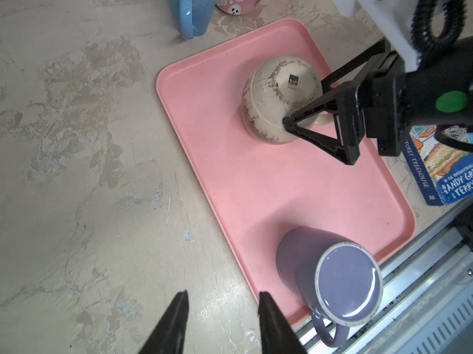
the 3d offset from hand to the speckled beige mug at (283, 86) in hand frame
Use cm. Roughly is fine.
right by 7 cm, up by 7 cm, forward by 18 cm

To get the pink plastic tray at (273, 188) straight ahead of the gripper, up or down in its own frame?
down

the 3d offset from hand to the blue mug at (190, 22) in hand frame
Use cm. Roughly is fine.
left by 4 cm, up by 13 cm, forward by 23 cm

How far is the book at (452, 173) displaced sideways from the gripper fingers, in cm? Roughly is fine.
right by 35 cm

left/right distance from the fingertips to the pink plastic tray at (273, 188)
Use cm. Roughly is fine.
right by 8 cm

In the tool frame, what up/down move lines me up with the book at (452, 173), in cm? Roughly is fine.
down by 5 cm

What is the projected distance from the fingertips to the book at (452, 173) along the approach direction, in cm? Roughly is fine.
20 cm

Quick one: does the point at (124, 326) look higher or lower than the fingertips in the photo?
lower

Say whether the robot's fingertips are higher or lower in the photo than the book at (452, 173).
lower

